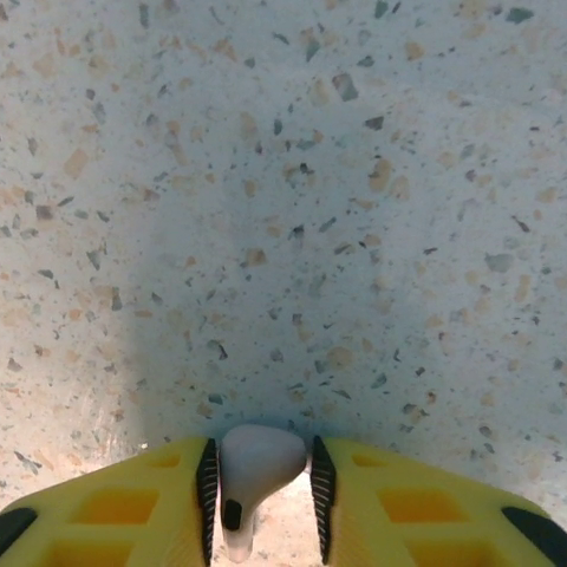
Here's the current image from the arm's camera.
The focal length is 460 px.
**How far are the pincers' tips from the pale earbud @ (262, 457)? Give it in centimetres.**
Around 0.8 cm to the pale earbud @ (262, 457).

